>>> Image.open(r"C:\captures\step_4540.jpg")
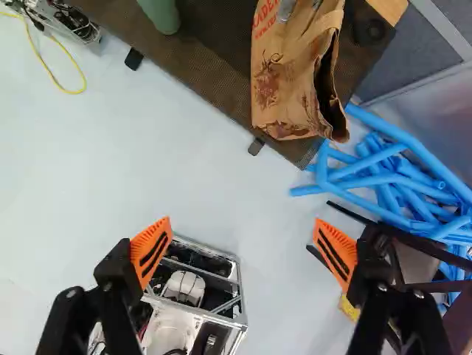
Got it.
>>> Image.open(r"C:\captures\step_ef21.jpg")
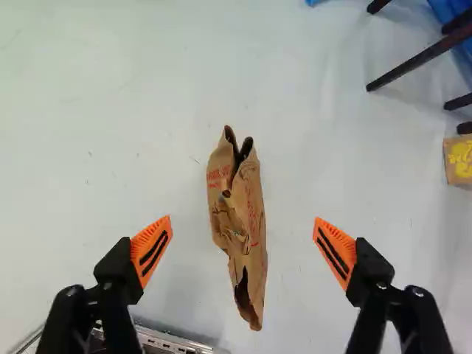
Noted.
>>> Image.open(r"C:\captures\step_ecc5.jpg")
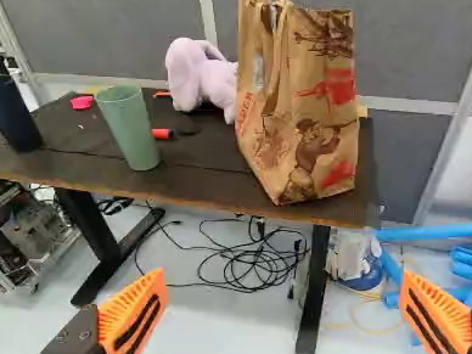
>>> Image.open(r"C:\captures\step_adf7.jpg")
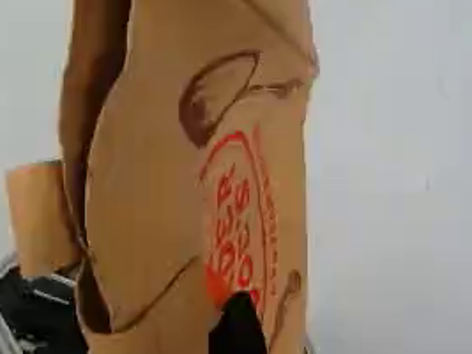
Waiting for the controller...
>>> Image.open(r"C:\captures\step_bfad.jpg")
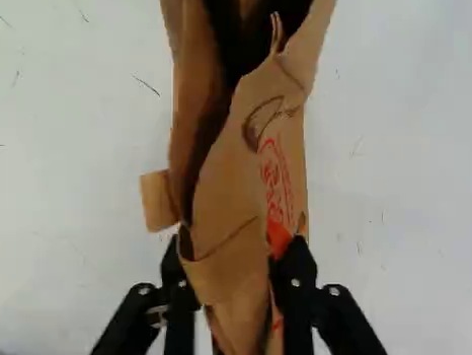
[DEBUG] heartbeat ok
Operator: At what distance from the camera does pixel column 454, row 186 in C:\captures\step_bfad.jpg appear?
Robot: 16.7 inches.
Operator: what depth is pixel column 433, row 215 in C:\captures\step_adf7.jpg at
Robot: 37.8 inches.
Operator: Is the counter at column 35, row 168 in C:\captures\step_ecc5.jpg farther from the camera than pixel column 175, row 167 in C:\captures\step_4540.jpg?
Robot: No.
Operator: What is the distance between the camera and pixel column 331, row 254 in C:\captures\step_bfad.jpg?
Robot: 17.3 inches.
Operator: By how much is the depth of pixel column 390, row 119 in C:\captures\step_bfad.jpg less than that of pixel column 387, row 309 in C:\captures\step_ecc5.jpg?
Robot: 22.4 inches.
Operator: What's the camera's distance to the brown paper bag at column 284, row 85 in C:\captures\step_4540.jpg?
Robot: 15.6 inches.
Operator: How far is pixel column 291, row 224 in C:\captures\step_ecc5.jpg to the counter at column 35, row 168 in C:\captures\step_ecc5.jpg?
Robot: 39.3 inches.
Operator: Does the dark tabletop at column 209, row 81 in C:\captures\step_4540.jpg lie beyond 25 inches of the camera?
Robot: No.
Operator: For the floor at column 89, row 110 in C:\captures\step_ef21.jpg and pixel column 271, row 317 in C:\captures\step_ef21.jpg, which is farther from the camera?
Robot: Pixel column 271, row 317 in C:\captures\step_ef21.jpg.
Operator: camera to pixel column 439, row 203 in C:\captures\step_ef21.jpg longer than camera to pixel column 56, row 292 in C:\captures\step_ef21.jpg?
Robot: Yes.
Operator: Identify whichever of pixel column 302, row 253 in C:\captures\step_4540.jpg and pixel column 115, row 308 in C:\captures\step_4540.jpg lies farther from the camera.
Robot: Pixel column 302, row 253 in C:\captures\step_4540.jpg.
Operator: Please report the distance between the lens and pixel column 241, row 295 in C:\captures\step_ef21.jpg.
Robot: 13.0 inches.
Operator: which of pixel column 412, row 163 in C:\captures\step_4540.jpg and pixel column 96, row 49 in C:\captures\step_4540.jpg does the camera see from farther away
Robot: Pixel column 412, row 163 in C:\captures\step_4540.jpg.
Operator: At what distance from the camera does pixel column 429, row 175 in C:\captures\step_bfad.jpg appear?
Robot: 16.5 inches.
